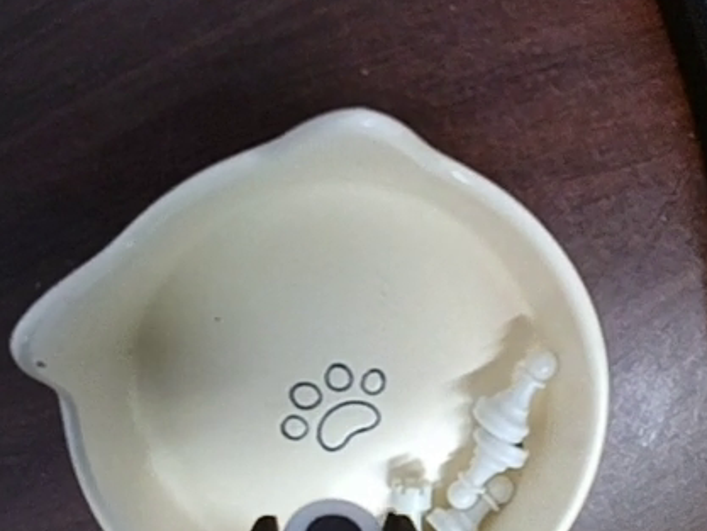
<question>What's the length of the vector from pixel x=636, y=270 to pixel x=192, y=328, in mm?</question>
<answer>Around 128 millimetres</answer>
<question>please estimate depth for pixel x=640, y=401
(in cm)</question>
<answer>Around 15.9 centimetres</answer>
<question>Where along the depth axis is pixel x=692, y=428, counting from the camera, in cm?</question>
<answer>Around 16.0 centimetres</answer>
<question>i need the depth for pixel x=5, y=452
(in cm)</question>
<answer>Around 16.0 centimetres</answer>
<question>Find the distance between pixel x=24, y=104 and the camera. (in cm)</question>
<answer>Around 15.3 centimetres</answer>
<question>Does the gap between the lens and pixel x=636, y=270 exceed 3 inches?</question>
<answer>Yes</answer>
